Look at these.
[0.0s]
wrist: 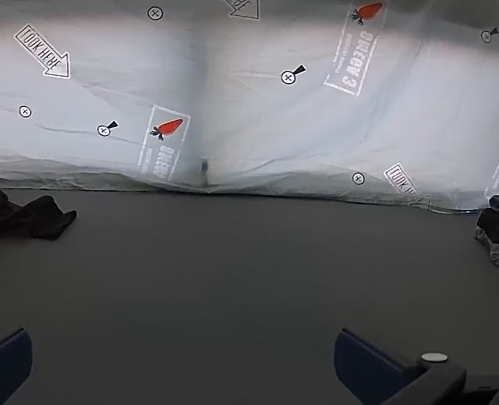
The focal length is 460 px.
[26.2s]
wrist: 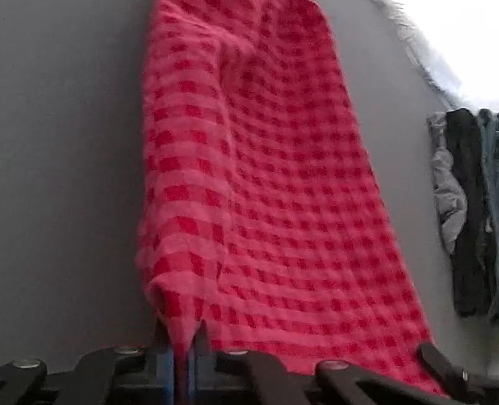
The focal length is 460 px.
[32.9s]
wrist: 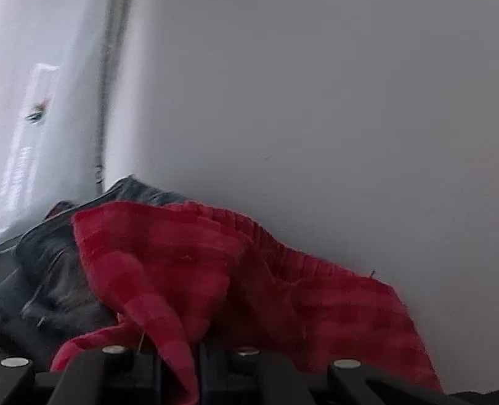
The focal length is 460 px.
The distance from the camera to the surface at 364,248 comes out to 47.8 cm.
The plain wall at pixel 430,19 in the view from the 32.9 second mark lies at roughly 37.2 cm from the camera.
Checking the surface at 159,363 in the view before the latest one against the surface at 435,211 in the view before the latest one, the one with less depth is the surface at 159,363 in the view before the latest one.
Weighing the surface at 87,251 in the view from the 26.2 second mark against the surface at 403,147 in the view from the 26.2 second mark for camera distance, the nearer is the surface at 87,251 in the view from the 26.2 second mark.
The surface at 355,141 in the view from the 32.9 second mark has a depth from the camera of 45.6 cm.
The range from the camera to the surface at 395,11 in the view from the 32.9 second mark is 39.0 cm.
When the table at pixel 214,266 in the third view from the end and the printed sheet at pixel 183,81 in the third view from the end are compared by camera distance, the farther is the printed sheet.
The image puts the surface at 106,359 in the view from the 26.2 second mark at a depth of 9.6 cm.
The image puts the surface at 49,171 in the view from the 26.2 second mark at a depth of 23.3 cm.
